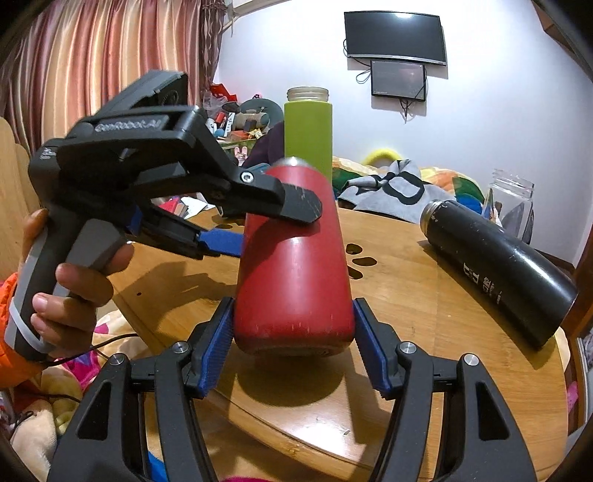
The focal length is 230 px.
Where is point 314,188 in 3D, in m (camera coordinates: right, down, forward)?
(0.014, -0.033, 0.131)

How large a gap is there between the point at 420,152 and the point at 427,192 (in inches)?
47.22

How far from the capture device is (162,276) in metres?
0.202

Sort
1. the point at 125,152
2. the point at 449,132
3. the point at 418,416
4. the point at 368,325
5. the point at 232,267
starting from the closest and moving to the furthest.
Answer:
the point at 418,416, the point at 125,152, the point at 368,325, the point at 232,267, the point at 449,132

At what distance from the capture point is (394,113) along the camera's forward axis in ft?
4.414

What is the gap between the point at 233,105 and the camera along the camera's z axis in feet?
5.881

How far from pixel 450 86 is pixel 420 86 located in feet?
0.810

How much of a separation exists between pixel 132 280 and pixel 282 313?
191 mm

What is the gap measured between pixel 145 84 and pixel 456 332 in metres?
0.269

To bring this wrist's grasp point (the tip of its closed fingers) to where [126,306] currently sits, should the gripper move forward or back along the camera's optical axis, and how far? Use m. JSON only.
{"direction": "forward", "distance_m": 0.033}

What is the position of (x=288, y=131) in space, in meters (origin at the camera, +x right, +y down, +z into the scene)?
(-0.003, -0.142, 0.259)

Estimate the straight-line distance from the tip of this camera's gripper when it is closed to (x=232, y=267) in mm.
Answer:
105

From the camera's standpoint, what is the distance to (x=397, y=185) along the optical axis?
0.507 meters

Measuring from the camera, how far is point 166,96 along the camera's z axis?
108 mm

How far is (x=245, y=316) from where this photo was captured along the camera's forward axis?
0.309 feet

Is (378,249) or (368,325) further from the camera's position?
(378,249)

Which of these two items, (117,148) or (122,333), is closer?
(117,148)

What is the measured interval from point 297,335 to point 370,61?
5.982 feet

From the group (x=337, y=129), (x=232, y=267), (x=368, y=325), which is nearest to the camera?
(x=368, y=325)

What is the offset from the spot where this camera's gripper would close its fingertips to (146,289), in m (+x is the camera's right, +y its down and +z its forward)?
(-0.138, 0.004, 0.054)

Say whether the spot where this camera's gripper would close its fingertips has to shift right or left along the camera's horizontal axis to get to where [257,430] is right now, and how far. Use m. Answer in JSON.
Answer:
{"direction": "left", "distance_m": 0.018}

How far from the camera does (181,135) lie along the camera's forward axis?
6.1 centimetres

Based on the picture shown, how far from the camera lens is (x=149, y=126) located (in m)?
0.062

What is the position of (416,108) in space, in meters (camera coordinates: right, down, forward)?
(0.898, -0.986, 1.237)

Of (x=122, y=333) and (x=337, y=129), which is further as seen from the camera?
(x=337, y=129)

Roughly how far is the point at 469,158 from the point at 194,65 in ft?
8.007

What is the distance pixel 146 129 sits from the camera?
62mm
